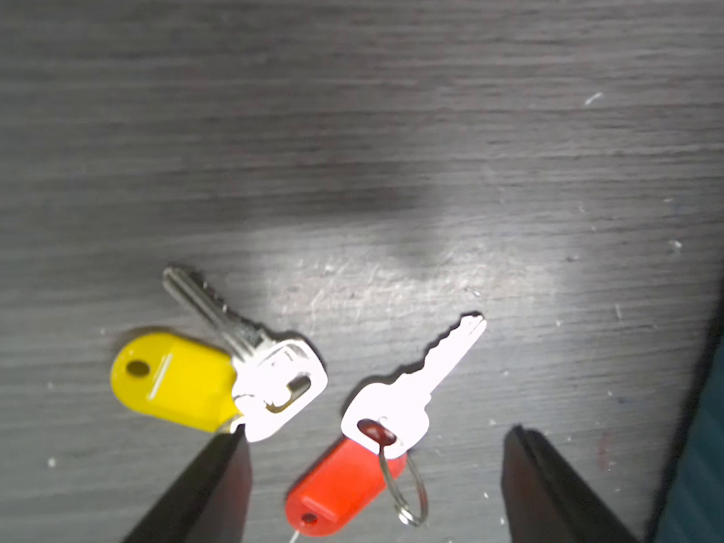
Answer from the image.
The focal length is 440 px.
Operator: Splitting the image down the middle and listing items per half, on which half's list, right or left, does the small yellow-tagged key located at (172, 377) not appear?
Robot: Right.
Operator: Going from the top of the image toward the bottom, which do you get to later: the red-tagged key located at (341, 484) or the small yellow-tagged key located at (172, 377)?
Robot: The red-tagged key.
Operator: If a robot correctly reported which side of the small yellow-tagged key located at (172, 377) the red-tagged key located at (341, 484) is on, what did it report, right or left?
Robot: Right.
